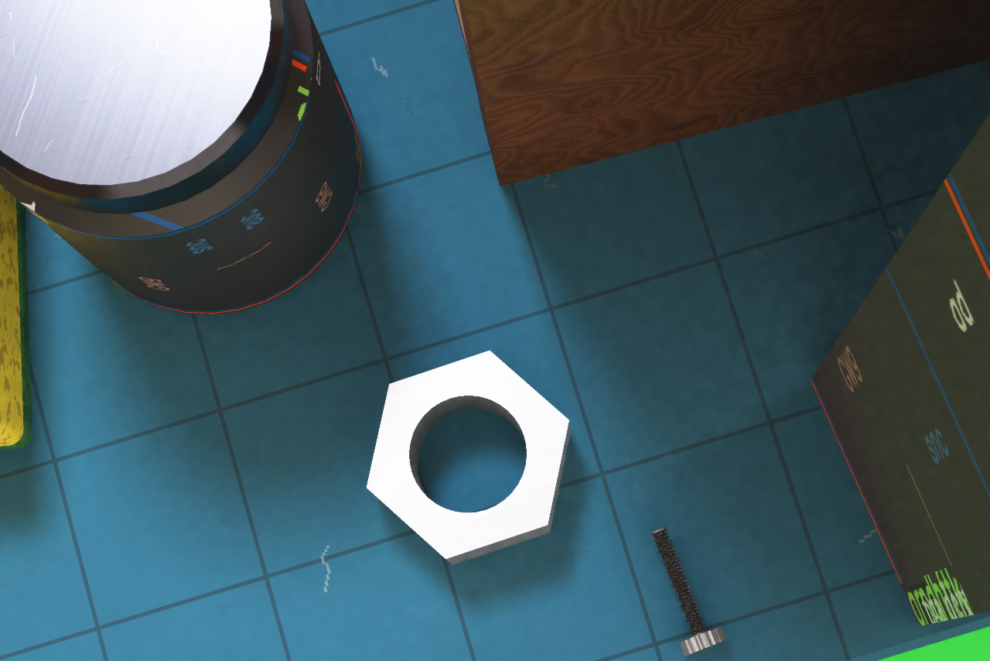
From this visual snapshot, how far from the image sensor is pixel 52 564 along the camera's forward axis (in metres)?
0.442

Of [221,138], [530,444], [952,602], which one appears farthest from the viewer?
[530,444]

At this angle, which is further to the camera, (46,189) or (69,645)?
(69,645)

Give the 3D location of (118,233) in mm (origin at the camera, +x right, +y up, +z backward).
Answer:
(-68, 18, -368)

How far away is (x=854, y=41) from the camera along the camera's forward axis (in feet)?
1.347

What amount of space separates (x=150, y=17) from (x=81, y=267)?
111 millimetres

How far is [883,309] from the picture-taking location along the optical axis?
338mm

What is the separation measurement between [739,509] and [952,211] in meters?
0.174

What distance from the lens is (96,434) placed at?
0.446 m

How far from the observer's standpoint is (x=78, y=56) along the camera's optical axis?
354 millimetres

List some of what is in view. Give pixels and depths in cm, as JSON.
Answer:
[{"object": "nut", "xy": [446, 398], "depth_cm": 42.3}]

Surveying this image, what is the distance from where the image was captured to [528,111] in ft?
1.316

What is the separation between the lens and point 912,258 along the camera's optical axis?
304 millimetres

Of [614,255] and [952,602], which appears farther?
[614,255]

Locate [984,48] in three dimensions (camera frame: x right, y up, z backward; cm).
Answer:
(10.7, 6.1, -44.1)

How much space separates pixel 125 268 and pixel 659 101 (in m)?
0.114

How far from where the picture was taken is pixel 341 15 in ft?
1.511

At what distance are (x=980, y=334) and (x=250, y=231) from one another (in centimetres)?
15.8
